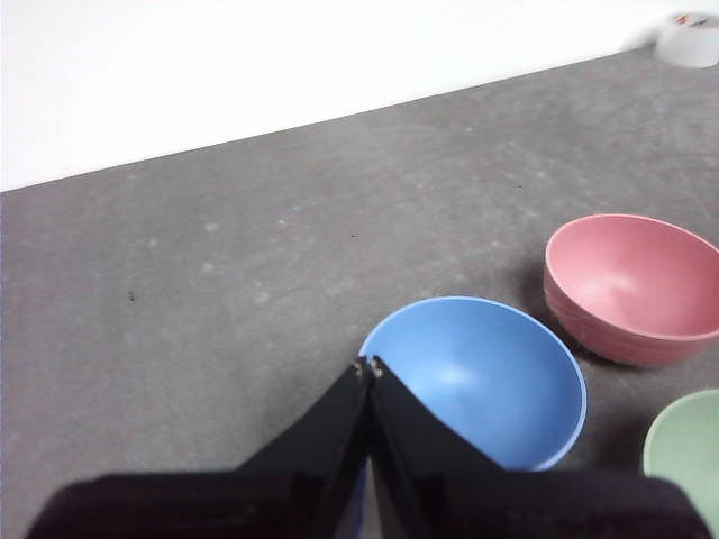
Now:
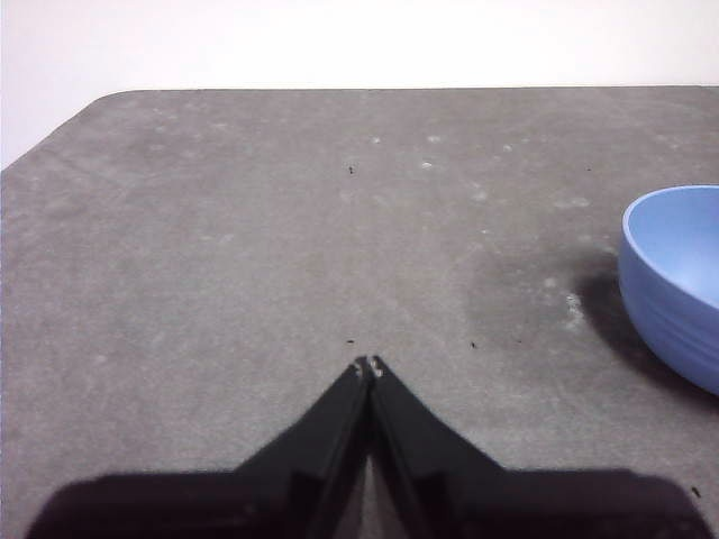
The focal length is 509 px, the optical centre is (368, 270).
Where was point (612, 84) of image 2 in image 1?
[368, 108]
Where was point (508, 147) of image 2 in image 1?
[282, 222]
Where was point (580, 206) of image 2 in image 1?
[348, 286]
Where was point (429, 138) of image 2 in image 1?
[207, 227]
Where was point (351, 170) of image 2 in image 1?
[131, 296]
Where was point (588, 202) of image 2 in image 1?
[353, 282]
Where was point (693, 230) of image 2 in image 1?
[418, 336]
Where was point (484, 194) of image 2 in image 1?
[266, 295]
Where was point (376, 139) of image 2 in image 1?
[153, 242]
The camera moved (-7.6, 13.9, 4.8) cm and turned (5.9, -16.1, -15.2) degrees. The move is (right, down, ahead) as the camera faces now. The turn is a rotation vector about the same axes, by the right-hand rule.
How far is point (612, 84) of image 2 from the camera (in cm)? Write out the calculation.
Same point in image 1: (368, 108)
Lens distortion: small
Corrected for the turn = (368, 108) rotated by (-5.9, 16.1, 15.2) degrees = (549, 182)
Disparity in y = 182 - 84 = 98 px
Pixels from centre = 182 - 270 = -88 px
Depth = (focal length * move down - pixels from centre * move ahead) / disparity = (509 * 13.9 - (-88) * 4.8) / 98 = (7075.1 - (-422.4)) / 98 = 7497.5 / 98 = 76.5 cm
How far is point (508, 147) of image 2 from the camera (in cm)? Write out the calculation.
Same point in image 1: (282, 222)
Lens distortion: small
Corrected for the turn = (282, 222) rotated by (-5.9, 16.1, 15.2) degrees = (433, 273)
Disparity in y = 273 - 147 = 126 px
Pixels from centre = 273 - 270 = 3 px
Depth = (focal length * move down - pixels from centre * move ahead) / disparity = (509 * 13.9 - 3 * 4.8) / 126 = (7075.1 - 14.4) / 126 = 7060.7 / 126 = 56.0 cm
